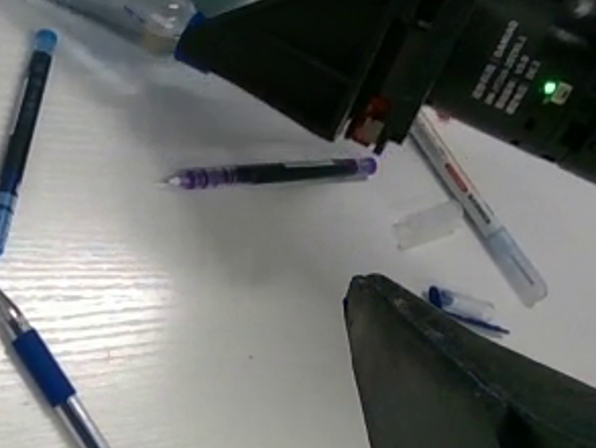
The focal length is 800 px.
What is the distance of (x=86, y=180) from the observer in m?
0.33

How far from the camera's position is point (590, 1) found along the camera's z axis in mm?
291

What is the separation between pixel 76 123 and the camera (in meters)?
0.34

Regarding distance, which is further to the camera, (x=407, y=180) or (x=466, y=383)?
(x=407, y=180)

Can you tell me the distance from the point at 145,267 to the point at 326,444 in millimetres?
106

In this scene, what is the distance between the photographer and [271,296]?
357 millimetres

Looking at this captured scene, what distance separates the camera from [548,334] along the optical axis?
444mm

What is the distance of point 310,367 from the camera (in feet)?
1.16

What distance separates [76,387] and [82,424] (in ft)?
0.05

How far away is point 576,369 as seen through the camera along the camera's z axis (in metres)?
0.45

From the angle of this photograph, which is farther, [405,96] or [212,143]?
[212,143]

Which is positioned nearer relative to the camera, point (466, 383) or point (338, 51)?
point (466, 383)

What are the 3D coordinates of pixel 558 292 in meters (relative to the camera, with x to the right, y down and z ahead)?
(0.141, 0.037, 0.465)

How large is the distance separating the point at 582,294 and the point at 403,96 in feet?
0.76

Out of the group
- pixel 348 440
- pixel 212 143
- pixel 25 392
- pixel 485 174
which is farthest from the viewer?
pixel 485 174

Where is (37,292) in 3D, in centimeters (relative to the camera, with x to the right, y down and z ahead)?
(-10.0, 2.6, 29.6)

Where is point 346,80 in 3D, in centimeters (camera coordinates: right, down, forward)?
(1.8, -5.4, 30.5)

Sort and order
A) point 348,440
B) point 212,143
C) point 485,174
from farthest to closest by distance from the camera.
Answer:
point 485,174 → point 212,143 → point 348,440

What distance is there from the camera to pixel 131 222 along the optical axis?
33.1 centimetres

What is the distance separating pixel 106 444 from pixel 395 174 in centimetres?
21.9

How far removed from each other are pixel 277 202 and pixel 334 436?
4.29 inches

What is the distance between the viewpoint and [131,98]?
1.169 ft
